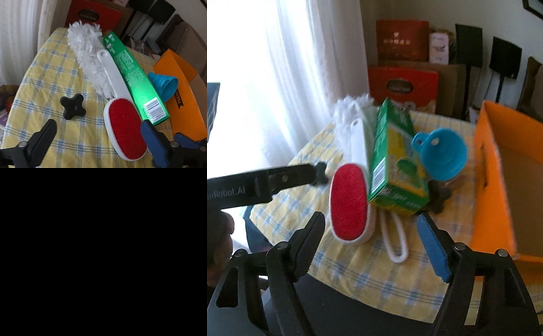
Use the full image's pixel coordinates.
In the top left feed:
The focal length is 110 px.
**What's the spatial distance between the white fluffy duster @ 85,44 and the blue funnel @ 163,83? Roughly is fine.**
Around 6 inches

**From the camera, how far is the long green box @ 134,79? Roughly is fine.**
Around 8 inches

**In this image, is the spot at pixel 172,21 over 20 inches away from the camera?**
Yep

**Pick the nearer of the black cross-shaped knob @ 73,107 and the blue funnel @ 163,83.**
The black cross-shaped knob

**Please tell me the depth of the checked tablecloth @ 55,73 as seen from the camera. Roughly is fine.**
Around 8 inches

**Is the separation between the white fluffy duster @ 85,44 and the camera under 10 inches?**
Yep

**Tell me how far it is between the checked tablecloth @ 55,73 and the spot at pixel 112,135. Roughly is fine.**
Around 6 inches

